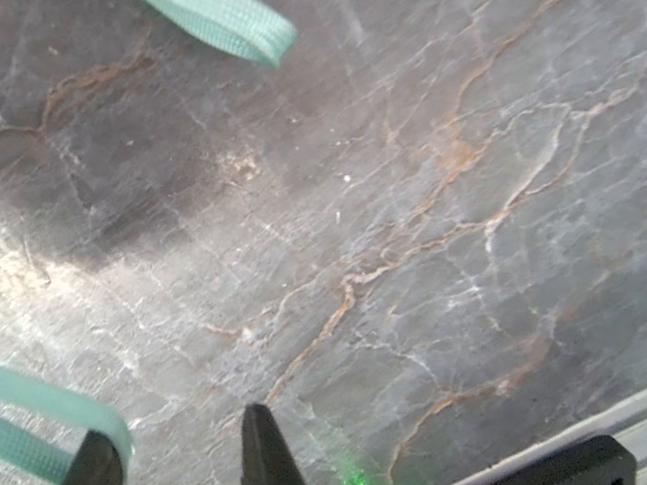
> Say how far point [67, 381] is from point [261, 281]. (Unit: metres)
0.062
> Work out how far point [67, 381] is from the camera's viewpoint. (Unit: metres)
0.131
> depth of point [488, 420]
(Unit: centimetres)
21.8
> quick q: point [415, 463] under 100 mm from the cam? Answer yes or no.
No
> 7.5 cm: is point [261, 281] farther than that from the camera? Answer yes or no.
Yes
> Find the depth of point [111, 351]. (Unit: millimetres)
133
